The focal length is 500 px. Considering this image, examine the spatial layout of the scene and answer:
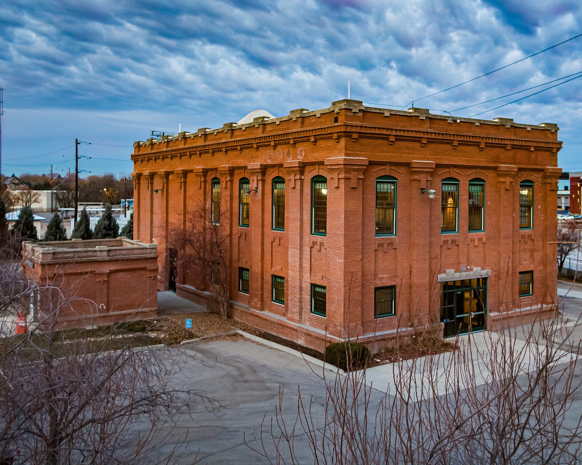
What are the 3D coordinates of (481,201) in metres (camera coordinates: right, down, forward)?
(8.73, -1.41, 22.78)

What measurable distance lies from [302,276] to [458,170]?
27.2ft

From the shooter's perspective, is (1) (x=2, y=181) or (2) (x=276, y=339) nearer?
(2) (x=276, y=339)

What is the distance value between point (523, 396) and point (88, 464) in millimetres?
5804

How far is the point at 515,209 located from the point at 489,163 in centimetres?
277

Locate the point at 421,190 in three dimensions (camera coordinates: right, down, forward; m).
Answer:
(5.37, -1.72, 20.48)

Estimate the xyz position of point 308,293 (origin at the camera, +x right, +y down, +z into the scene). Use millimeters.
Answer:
(736, 2532, 20781)

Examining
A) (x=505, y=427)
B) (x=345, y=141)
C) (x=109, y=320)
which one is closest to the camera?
(x=505, y=427)

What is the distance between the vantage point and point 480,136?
866 inches

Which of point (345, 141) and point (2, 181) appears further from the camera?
point (2, 181)

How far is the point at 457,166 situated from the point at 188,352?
13.8m

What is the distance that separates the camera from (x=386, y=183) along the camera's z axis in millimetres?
20109

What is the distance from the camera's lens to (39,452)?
21.5 ft

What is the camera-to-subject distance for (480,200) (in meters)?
22.8

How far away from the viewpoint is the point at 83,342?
8648 mm

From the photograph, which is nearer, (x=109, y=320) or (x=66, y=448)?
(x=66, y=448)

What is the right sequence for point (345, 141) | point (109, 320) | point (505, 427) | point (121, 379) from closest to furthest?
1. point (505, 427)
2. point (121, 379)
3. point (345, 141)
4. point (109, 320)

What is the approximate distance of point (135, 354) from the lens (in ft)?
28.1

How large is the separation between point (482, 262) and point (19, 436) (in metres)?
20.3

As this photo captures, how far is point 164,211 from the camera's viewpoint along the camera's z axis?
105 ft

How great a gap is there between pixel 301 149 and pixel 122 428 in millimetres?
15140

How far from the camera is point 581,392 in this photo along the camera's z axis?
1595 cm

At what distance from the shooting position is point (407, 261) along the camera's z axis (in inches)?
806
